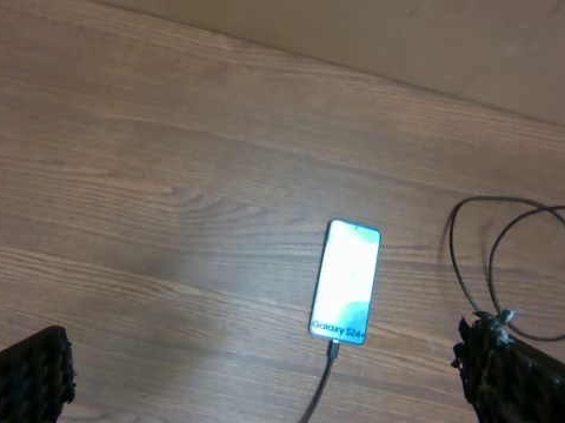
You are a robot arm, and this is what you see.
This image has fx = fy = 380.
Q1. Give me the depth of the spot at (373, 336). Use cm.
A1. I'd say 51.9 cm.

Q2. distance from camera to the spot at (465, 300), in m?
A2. Its depth is about 0.560 m.

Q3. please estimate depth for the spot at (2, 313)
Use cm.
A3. About 43.0 cm from the camera.

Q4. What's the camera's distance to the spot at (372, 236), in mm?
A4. I'd estimate 543 mm.

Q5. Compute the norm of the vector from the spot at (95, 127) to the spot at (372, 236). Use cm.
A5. ~41.0 cm

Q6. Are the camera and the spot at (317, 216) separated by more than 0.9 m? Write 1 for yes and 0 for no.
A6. 0

